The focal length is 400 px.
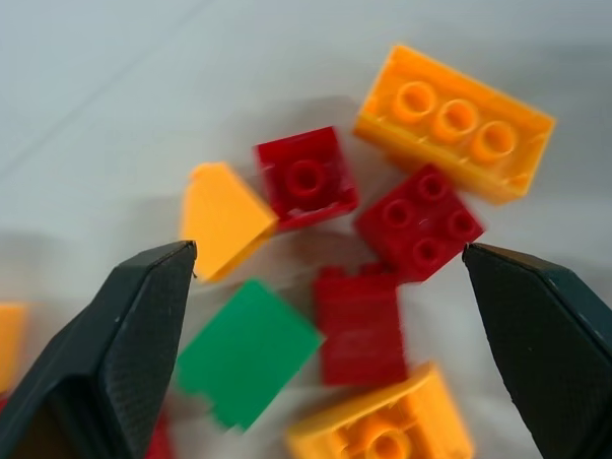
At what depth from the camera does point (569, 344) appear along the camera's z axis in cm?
6.6

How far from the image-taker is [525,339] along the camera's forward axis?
3.02 inches

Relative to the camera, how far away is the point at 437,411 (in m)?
0.125

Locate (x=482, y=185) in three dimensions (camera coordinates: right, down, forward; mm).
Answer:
(64, -16, 145)

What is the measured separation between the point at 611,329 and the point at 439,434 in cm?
7.7

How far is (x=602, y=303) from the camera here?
0.225ft

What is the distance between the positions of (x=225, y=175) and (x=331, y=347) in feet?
0.225

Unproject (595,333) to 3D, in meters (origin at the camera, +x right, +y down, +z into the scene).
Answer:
(0.045, 0.016, 0.063)

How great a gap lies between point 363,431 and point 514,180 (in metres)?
0.099

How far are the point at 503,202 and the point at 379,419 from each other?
89 mm

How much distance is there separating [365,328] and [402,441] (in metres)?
0.035

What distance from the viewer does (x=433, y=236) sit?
133 millimetres

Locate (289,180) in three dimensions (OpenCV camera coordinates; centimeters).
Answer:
(-0.6, -1.8, 14.2)

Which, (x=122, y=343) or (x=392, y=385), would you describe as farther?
(x=392, y=385)

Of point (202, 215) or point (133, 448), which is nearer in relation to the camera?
point (133, 448)

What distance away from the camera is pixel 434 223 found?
5.25 inches

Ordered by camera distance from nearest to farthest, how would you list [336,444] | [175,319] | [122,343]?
[122,343] < [175,319] < [336,444]

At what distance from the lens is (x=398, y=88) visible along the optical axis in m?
0.150

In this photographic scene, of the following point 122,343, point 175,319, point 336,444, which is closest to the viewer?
point 122,343

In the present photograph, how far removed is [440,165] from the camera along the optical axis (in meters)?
0.145

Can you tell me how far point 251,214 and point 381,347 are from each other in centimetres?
6.2

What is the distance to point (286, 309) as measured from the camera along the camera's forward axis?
128mm
